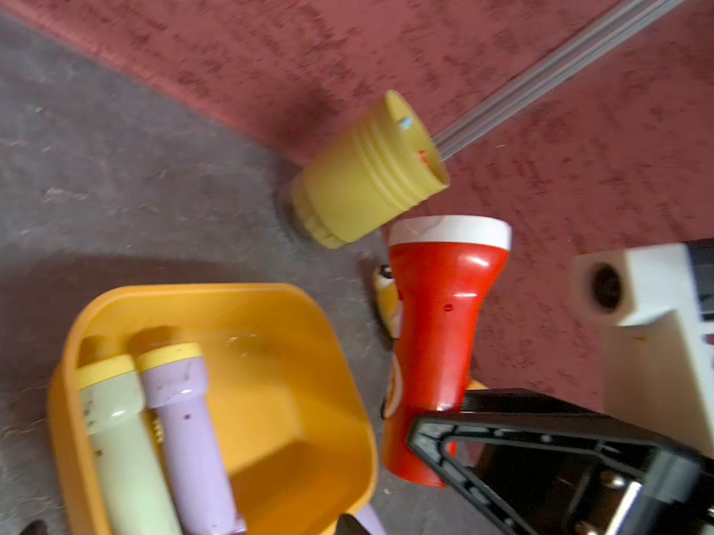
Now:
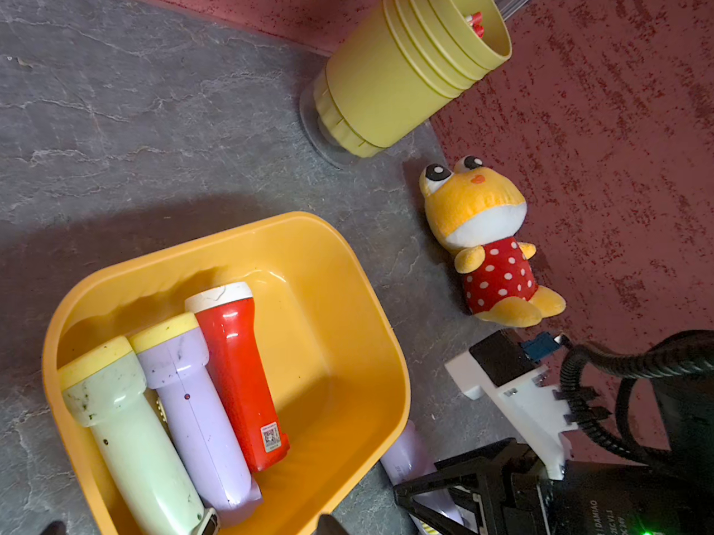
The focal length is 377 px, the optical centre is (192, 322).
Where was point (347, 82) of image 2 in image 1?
[320, 185]
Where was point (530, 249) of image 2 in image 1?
hidden
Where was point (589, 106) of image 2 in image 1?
hidden
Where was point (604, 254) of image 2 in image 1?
[521, 360]
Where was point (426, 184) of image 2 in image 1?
[378, 280]
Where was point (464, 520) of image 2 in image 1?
out of view
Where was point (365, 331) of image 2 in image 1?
[332, 395]
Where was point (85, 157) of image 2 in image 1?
[93, 203]
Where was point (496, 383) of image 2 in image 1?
moved
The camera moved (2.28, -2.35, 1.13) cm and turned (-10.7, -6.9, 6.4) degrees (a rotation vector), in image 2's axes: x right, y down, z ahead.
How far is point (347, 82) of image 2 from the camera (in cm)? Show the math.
Match in image 1: (320, 185)
Lens distortion: small, but non-square pixels can throw off triangulation
Estimated depth ≈ 36.6 cm
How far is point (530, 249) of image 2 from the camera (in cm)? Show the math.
Match in image 1: hidden, so can't triangulate
Estimated depth ≈ 46.9 cm
